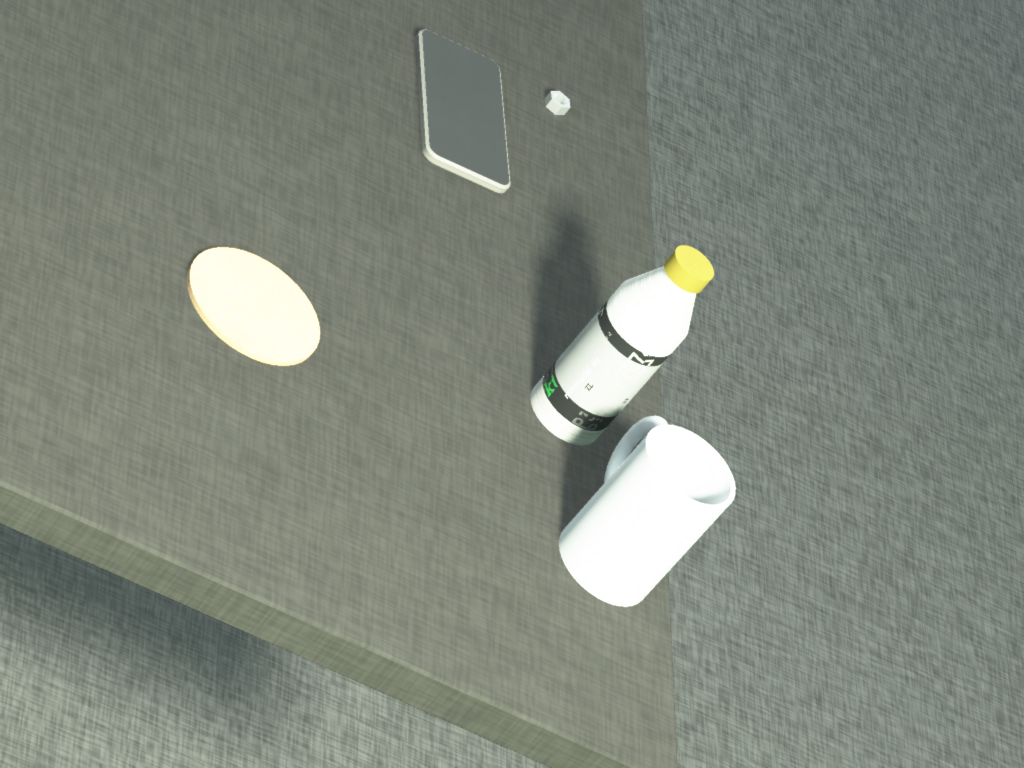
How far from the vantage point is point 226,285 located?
2.57 m

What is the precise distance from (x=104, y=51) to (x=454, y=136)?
28.0 centimetres

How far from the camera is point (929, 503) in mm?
4163

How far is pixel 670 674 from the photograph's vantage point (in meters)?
2.57

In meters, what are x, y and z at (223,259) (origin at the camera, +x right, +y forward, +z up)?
(-0.184, 2.588, 0.079)

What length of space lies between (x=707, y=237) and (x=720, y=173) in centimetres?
12.7

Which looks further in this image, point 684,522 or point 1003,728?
point 1003,728

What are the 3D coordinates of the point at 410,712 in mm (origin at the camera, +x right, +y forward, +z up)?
(-87, 3476, -281)

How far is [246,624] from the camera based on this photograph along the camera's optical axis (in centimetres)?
240.6

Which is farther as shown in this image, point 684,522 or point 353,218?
point 353,218

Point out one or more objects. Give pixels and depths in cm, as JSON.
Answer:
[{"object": "nut", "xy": [557, 102], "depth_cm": 293.6}, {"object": "mug", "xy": [646, 511], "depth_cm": 253.7}]

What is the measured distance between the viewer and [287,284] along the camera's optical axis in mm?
2609

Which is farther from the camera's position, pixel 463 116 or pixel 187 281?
pixel 463 116

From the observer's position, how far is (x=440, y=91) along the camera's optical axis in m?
2.86

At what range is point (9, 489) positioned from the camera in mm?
2334

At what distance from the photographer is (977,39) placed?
4922 millimetres

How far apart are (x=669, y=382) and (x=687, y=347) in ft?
0.24

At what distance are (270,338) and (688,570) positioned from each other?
1340 millimetres
